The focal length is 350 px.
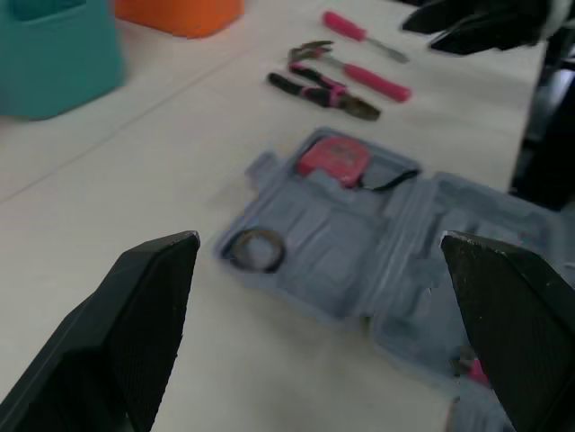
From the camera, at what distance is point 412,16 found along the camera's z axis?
0.374 meters

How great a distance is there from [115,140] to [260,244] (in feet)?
0.696

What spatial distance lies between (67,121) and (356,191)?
0.328 metres

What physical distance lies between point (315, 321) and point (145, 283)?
0.671 ft

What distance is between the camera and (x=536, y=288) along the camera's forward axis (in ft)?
0.214

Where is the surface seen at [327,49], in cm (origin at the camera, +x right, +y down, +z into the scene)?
(5.8, -24.6, 52.8)

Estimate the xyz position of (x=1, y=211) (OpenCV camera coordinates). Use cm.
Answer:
(-25.1, -0.2, 30.5)

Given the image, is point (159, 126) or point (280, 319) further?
point (159, 126)

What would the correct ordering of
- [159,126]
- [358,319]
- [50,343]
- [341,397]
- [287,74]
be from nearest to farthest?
[50,343], [341,397], [358,319], [159,126], [287,74]

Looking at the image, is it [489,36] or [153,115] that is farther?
[153,115]

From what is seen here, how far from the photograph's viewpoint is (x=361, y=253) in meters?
0.293

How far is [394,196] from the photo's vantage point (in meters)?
0.324

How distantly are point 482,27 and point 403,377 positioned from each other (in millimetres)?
297

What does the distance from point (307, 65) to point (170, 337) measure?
0.492m

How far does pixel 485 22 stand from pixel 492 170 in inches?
5.89

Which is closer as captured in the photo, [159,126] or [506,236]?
[506,236]

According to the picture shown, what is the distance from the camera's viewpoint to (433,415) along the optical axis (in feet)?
0.726

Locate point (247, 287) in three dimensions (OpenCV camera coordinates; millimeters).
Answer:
(-31, 55, 267)

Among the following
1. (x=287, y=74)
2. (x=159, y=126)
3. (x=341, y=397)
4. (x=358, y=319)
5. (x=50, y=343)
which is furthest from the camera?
(x=287, y=74)

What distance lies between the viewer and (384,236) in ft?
0.971

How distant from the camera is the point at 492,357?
3.04 inches

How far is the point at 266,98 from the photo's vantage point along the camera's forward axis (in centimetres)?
44.4

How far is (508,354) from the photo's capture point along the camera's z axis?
0.235 feet
